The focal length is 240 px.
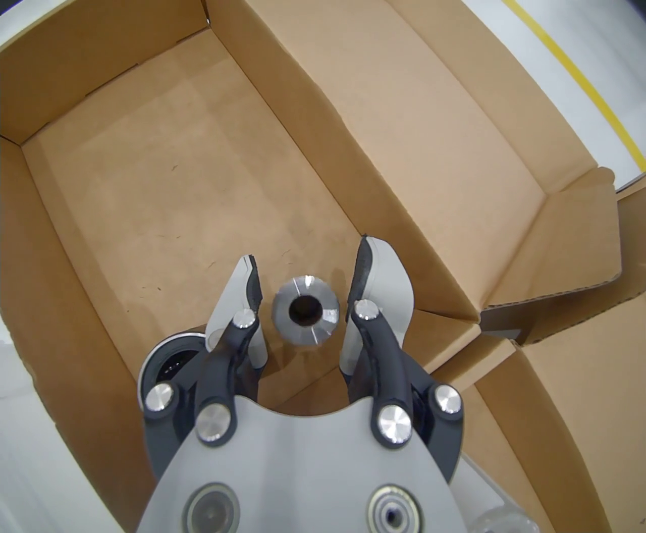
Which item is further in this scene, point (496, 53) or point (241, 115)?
point (496, 53)

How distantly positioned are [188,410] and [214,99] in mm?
225

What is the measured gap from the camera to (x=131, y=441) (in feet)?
0.454

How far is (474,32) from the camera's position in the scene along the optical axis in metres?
0.229

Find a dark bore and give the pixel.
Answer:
(305, 318)

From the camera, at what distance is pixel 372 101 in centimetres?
14.4

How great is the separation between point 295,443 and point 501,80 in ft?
1.130

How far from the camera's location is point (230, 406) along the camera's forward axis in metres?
0.060

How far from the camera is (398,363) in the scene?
0.072 metres

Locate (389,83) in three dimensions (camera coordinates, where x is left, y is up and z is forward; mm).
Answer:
(-53, 122, 164)

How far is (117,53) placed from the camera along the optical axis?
18.1 cm

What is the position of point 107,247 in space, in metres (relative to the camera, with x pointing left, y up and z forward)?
(0.160, 0.008, 0.181)

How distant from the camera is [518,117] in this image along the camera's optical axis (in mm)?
226

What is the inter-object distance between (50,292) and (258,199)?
6.00 inches

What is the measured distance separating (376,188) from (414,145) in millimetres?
41

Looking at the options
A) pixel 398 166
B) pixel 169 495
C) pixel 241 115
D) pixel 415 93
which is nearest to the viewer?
pixel 169 495

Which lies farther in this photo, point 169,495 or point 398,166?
point 398,166

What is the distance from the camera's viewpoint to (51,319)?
13.9 centimetres
